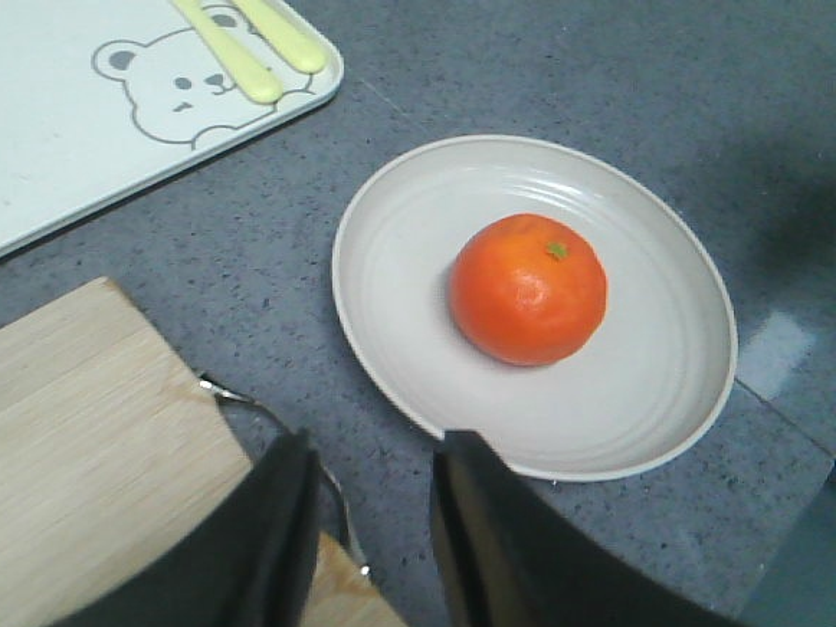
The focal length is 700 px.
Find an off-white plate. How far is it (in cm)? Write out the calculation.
Location: (616, 409)
Endpoints: (341, 222), (729, 389)
Size in the image = √((729 − 341)² + (389 − 222)²) = 422 px
Physical size ≈ 19.7 cm
Depth = focal length × physical size ÷ size in the image = 700 × 19.7 ÷ 422 = 32.7 cm
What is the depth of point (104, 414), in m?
0.287
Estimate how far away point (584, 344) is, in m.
0.363
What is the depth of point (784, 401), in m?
0.363
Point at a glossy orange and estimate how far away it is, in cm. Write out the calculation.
Location: (527, 279)
Endpoints: (473, 236), (582, 345)
Size in the image = √((582 − 473)² + (345 − 236)²) = 154 px
Physical size ≈ 7.0 cm
Depth = focal length × physical size ÷ size in the image = 700 × 7.0 ÷ 154 = 31.8 cm
